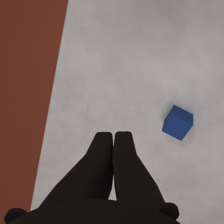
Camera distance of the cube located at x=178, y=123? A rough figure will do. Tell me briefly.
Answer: Looks like 29 centimetres.
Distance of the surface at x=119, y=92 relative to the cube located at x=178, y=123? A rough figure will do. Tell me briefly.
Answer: Best guess: 9 centimetres.
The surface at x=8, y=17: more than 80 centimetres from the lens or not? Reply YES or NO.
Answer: YES.
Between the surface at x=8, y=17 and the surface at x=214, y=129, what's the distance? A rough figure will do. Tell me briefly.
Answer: Around 126 centimetres.
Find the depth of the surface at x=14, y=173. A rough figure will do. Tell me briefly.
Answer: 190 centimetres from the camera.
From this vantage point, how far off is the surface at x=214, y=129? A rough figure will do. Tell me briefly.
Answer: Roughly 31 centimetres from the viewpoint.
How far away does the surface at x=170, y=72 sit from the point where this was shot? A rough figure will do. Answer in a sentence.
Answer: I'd say 29 centimetres.
